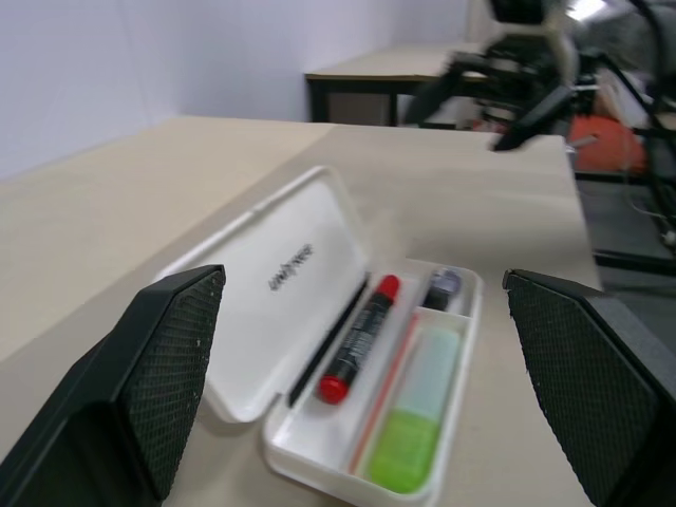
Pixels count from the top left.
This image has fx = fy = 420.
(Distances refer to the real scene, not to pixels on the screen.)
Give an estimate of the distance between the point at (316, 273) and the point at (560, 38). Reply in plain English.

Somewhere around 238 millimeters.

Would you say the point at (16, 333) is behind the point at (258, 236), depth-wise, from the camera's view? Write 1 for yes and 0 for no.

1

Which of the point at (457, 269) and the point at (571, 397) is at the front, depth-wise? Reply in plain English.

I'd say the point at (571, 397).

Where along the depth axis is the point at (498, 17), counting from the camera? Reply in plain English.

It's 300 millimeters away.

